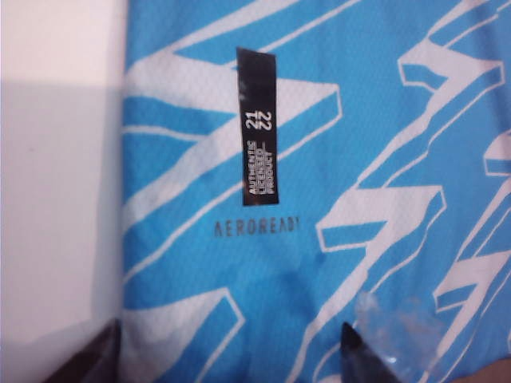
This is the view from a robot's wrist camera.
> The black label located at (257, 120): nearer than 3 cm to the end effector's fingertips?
No.
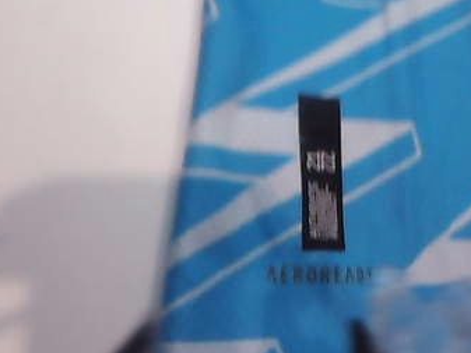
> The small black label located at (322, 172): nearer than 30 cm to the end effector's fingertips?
Yes.
